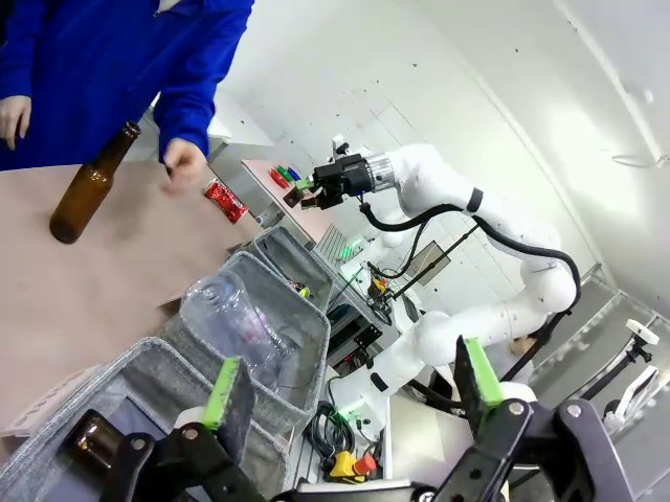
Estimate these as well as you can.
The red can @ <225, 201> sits 95.9 cm from the camera.
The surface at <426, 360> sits 88.0 cm from the camera.
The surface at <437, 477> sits 91.0 cm from the camera.
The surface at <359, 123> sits 294.6 cm from the camera.
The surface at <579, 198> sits 255.3 cm from the camera.
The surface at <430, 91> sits 275.0 cm from the camera.
